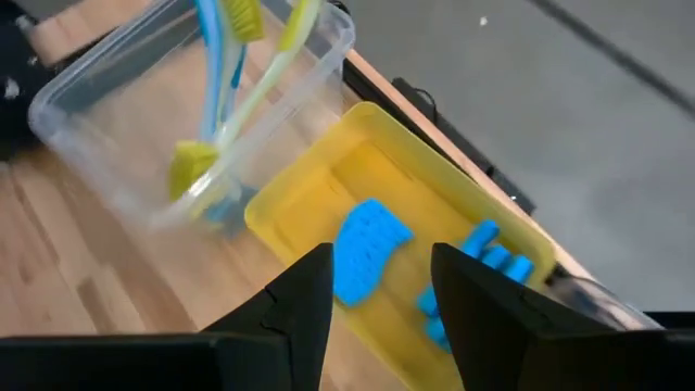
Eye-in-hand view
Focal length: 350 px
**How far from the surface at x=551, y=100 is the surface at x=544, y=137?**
6.9 inches

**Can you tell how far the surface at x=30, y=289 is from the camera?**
15.7 inches

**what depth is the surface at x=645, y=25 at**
58.8 inches

